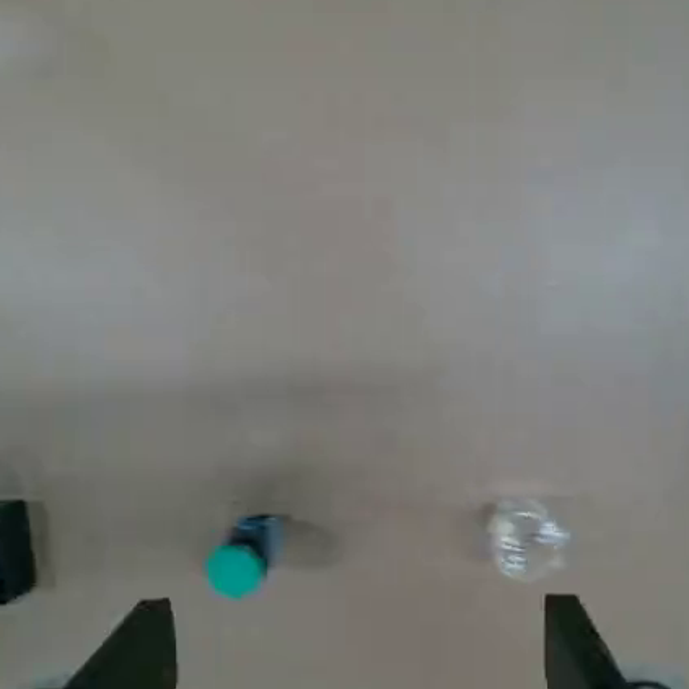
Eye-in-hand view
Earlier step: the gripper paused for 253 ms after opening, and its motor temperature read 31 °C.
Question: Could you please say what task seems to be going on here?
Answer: A gripper seems to be approaching small objects on a plain surface, perhaps to pick one up.

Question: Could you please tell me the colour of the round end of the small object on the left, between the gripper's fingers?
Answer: Teal green

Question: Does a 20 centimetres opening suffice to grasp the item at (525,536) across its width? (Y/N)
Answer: Y

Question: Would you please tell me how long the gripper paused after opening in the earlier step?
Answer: The gripper paused for 253 ms after opening.

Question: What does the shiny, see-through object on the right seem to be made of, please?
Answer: Clear plastic or glass

